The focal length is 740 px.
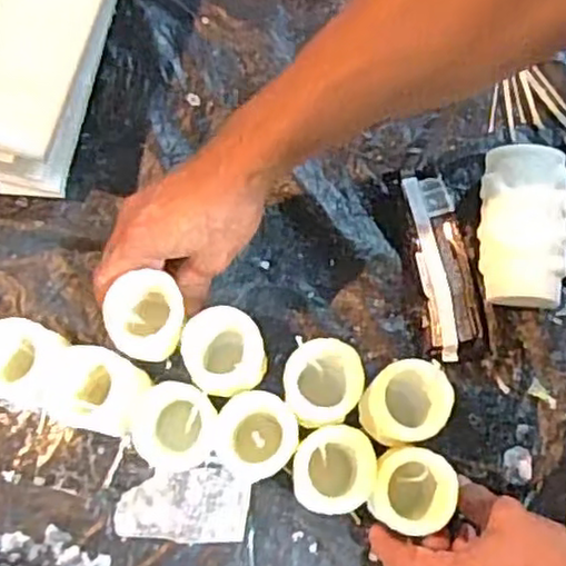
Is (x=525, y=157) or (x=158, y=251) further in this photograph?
(x=525, y=157)

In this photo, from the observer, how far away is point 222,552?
22.82 inches

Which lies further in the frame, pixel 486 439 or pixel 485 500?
pixel 486 439

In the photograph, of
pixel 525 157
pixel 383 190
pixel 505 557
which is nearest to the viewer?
pixel 505 557

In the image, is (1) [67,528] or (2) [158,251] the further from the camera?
(1) [67,528]

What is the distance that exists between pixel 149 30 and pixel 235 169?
0.258 m

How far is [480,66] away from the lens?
0.396 m

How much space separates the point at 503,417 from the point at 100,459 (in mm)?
315

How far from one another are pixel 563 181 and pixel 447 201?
93 mm

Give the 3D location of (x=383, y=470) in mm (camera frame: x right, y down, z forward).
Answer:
(65, 121, 488)

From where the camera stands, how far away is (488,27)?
374 mm

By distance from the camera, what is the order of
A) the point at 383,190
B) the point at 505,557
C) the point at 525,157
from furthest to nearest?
the point at 383,190, the point at 525,157, the point at 505,557

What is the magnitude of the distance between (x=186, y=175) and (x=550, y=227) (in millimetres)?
283

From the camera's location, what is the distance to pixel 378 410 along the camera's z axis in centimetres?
49.1

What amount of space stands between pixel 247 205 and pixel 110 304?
11.3 centimetres

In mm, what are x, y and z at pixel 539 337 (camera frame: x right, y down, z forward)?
(208, 44, 596)

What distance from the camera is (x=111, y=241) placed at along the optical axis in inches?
20.29

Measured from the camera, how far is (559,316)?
60.1cm

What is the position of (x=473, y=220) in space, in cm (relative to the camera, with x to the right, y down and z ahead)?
(15.9, -5.2, 61.0)

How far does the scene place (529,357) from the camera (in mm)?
594

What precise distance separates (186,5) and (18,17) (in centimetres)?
15.3

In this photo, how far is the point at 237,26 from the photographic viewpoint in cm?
66.2

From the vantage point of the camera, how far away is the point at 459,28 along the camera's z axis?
37.7cm
